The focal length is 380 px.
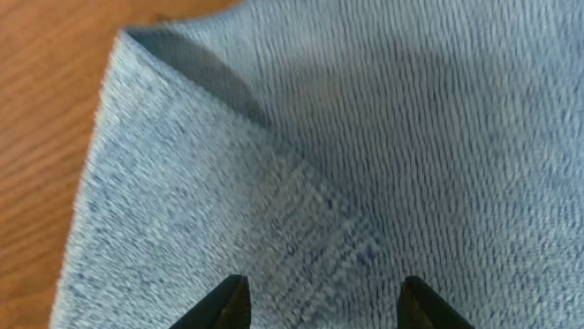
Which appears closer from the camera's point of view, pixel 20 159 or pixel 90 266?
pixel 90 266

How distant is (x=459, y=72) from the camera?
111mm

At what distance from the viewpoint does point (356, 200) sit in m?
0.119

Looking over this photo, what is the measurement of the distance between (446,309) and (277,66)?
0.304 ft

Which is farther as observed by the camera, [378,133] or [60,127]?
[60,127]

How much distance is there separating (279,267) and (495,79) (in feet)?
0.291

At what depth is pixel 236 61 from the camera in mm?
135

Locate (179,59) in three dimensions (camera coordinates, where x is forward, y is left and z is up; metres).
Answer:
(0.132, 0.039, 0.036)

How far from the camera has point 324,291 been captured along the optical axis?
0.119m

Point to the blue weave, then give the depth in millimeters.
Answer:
(433, 127), 113 millimeters

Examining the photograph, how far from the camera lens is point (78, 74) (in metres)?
0.159

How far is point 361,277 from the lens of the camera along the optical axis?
0.116 metres

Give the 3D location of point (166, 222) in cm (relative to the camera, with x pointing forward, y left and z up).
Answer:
(12.6, 4.1, -1.9)

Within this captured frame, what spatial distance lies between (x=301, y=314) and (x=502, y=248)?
0.213 feet

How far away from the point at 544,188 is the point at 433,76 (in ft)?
0.151

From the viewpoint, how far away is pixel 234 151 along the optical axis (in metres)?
0.122

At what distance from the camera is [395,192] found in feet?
0.378

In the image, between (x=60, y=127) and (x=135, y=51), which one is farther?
(x=60, y=127)
